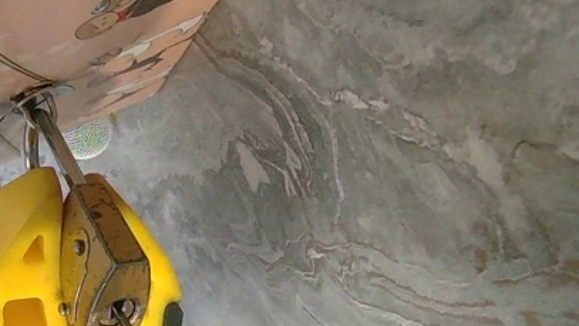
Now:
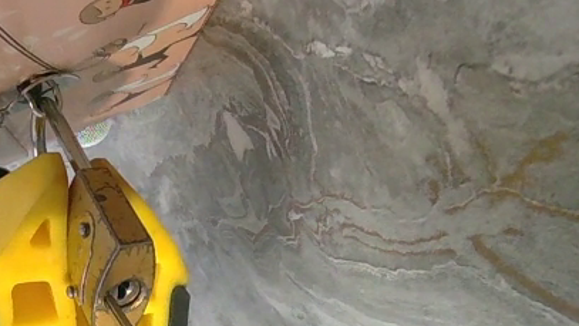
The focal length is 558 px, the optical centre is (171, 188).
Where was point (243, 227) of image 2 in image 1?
[256, 254]
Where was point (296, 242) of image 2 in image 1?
[316, 279]
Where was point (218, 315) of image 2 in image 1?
out of view
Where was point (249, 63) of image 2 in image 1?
[267, 100]
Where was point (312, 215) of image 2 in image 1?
[335, 257]
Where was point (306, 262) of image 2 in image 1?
[327, 300]
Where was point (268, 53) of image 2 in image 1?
[289, 94]
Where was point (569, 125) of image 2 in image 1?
out of view
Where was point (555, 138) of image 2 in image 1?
out of view
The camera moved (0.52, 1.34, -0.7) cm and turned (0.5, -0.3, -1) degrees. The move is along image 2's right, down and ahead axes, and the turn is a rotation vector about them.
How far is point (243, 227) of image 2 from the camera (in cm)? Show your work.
Same point in image 1: (256, 254)
Lens distortion: small
Without the rotation = (256, 254) rotated by (-0.5, 0.3, 1) degrees = (258, 261)
Parallax in y = 261 - 227 = 34 px
Pixels from centre = 261 - 188 = 73 px
Depth = (focal length · move down - pixels from centre · move ahead) / parallax = (558 · 1.34 - 73 · (-0.7)) / 34 = (747.72 - (-51.1)) / 34 = 798.82 / 34 = 23.5 cm
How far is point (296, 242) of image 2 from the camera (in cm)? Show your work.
Same point in image 1: (316, 279)
Lens distortion: small
Without the rotation = (316, 279) rotated by (-0.5, 0.3, 1) degrees = (318, 287)
Parallax in y = 287 - 242 = 45 px
Pixels from centre = 287 - 188 = 99 px
Depth = (focal length · move down - pixels from centre · move ahead) / parallax = (558 · 1.34 - 99 · (-0.7)) / 45 = (747.72 - (-69.3)) / 45 = 817.02 / 45 = 18.2 cm
